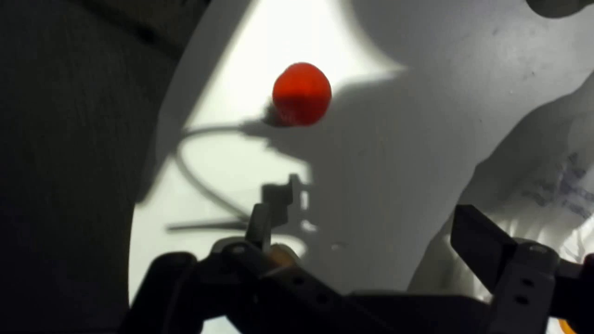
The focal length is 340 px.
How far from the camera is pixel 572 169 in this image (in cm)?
23.5

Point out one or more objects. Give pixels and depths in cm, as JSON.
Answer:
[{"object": "white table", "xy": [380, 163], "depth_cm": 28.8}]

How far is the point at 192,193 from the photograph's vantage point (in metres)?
0.30

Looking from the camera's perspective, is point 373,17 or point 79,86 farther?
point 79,86

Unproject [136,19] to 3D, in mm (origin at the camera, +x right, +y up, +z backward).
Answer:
(-480, 445, -1013)

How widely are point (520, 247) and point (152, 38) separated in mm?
1126

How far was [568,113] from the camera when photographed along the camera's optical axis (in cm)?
27.3

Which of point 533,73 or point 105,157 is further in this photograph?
point 105,157

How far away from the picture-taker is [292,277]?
0.09 m

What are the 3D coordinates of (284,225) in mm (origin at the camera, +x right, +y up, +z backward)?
(-12, -50, -304)

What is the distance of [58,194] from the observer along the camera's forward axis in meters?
1.15

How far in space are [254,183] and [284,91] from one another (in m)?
0.09

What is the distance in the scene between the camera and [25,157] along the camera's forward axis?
1.12 metres

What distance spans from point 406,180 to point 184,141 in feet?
0.63

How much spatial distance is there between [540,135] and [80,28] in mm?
1196

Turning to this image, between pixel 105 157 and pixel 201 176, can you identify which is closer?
pixel 201 176

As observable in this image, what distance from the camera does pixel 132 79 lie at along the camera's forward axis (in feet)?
3.47

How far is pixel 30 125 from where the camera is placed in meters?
1.10
